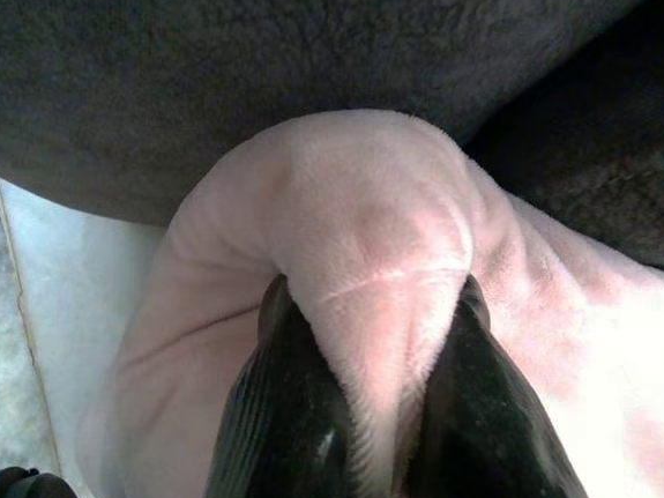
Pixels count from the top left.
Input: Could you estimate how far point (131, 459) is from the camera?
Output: about 4.9 in
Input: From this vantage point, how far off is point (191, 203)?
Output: about 4.3 in
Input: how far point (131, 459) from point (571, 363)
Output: about 4.6 in
